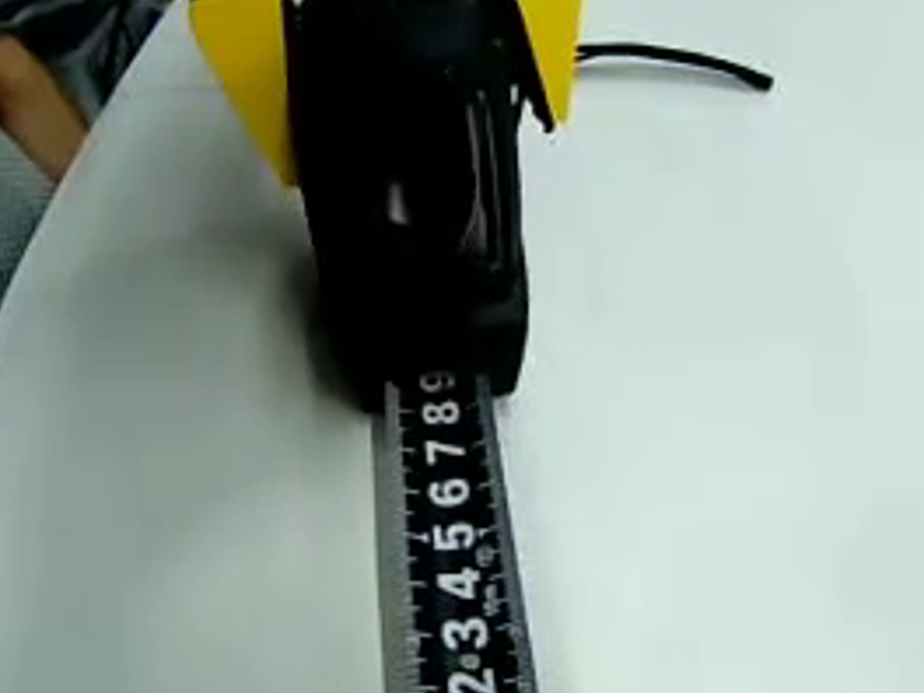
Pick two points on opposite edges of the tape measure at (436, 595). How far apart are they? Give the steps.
Physical size ≈ 2.4 cm
Endpoints: (387, 603), (519, 582)
Apparent size = √((519 − 387)² + (603 − 582)²) = 134 px
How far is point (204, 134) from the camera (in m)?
0.26
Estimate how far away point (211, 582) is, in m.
0.15
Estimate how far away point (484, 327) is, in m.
0.15
